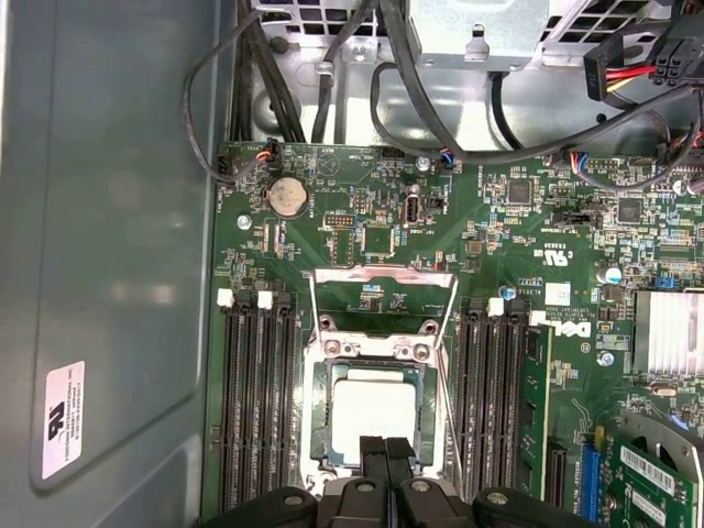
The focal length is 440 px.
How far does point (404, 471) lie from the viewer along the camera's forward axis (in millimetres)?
119

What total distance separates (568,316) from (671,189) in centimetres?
8.6

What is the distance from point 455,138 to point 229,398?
0.189 meters

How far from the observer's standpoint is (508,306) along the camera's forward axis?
21.5 cm

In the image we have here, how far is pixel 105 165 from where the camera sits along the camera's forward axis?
141 millimetres

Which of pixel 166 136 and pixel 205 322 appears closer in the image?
pixel 166 136

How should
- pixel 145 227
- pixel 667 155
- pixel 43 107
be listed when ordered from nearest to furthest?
1. pixel 43 107
2. pixel 145 227
3. pixel 667 155

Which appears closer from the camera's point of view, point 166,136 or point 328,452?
point 166,136

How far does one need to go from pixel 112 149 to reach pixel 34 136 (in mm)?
36

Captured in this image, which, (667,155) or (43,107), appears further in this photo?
(667,155)

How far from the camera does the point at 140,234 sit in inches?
6.51

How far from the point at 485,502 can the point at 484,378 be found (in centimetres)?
13.8

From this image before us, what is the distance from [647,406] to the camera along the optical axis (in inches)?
8.93

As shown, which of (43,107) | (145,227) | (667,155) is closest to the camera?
(43,107)

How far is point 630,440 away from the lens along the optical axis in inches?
7.78

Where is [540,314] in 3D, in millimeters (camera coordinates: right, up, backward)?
(92, -21, -209)

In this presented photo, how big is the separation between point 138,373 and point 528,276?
190 mm

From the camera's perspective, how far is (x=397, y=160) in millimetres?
231

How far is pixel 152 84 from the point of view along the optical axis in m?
0.169

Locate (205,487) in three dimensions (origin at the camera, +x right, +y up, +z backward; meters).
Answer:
(-0.078, -0.118, -0.234)

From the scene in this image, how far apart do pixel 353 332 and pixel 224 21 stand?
179 mm

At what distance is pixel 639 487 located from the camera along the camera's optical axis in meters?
0.185

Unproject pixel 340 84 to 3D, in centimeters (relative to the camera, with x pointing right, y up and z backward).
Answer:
(-0.6, 10.7, -24.9)
